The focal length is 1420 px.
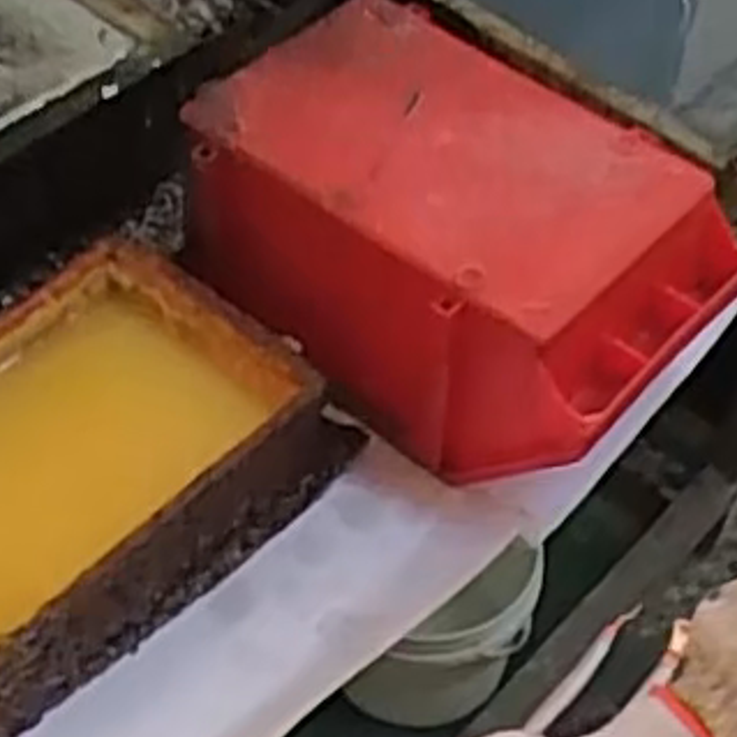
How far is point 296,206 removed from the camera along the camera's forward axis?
61.4 cm

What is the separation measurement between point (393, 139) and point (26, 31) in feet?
0.706

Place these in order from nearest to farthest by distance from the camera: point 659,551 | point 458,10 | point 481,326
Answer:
1. point 481,326
2. point 458,10
3. point 659,551

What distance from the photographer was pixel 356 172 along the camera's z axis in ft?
2.026

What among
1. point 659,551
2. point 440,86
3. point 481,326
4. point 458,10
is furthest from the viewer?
point 659,551

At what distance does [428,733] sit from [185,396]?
84.7cm

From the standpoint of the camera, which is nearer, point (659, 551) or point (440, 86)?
point (440, 86)

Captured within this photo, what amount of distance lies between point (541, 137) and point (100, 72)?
219 mm

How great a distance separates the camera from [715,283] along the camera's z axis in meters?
0.658

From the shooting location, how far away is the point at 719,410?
1362 mm

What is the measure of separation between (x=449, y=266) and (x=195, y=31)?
0.743ft

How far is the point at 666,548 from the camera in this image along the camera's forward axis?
1.423 meters

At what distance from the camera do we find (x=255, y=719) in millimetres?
561

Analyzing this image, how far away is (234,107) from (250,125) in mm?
15

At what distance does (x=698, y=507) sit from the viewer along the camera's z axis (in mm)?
1461

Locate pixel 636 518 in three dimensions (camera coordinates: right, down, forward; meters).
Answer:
(0.264, 0.148, 1.385)

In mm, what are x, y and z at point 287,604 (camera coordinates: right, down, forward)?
(-35, 102, 614)

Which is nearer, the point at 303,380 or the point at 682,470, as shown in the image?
the point at 303,380

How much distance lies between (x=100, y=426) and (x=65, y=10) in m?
0.239

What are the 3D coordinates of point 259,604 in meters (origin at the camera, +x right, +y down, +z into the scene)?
(-0.047, 0.102, 0.613)

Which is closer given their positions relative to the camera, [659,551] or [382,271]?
[382,271]

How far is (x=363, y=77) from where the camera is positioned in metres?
0.668

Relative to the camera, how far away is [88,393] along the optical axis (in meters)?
0.628
